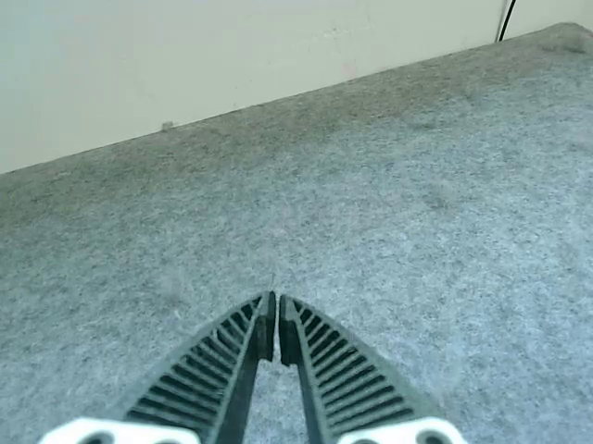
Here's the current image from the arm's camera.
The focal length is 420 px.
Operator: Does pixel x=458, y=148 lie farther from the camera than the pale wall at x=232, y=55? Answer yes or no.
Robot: no
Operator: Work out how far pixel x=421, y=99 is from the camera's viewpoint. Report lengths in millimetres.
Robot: 402 mm
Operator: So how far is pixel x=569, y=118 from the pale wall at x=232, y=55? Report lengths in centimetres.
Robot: 30.2 cm
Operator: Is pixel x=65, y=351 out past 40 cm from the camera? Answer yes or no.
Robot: no
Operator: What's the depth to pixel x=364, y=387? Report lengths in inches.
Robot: 3.5 in
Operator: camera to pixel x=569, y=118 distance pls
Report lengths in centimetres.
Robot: 34.5 cm
